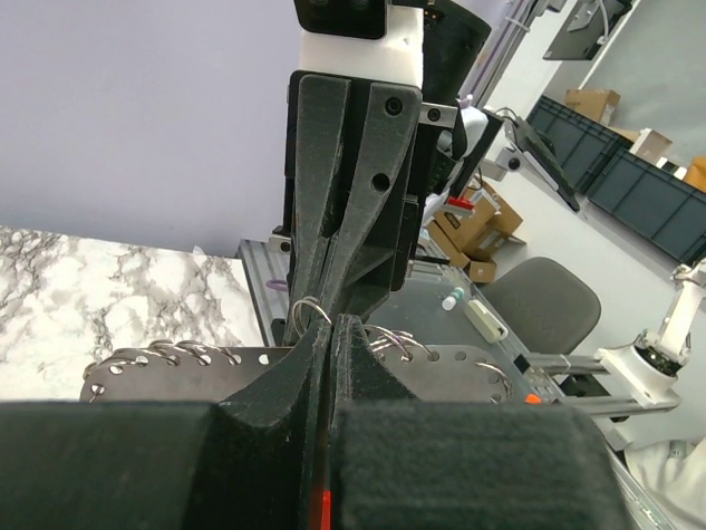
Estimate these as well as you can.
Input: Between the spot at (359, 270) and the spot at (87, 317), how much farther out is the latter?
Options: 42.8 inches | 13.3 inches | 23.8 inches
Output: 13.3 inches
Input: The spot at (447, 377) vs the spot at (492, 334), which is nearer the lens?
Options: the spot at (447, 377) | the spot at (492, 334)
Output: the spot at (447, 377)
Input: So how far away from us is the spot at (539, 67) in this picture?
Options: 95.9 inches | 45.9 inches
Output: 95.9 inches
Input: please estimate depth for the spot at (624, 382)
Options: 37.4 inches | 12.9 inches | 22.0 inches | 7.6 inches
Output: 37.4 inches
Input: Is the separation between the spot at (544, 372) and the camera under 70 inches?
Options: No | Yes
Output: Yes
Input: Estimate the true distance between the spot at (492, 334) and the spot at (359, 270).
Options: 53.4 inches | 9.5 inches | 16.9 inches | 30.0 inches
Output: 30.0 inches
Input: What is the direct line distance between the spot at (87, 317) and the spot at (624, 382)?
Options: 40.7 inches | 21.3 inches
Output: 40.7 inches
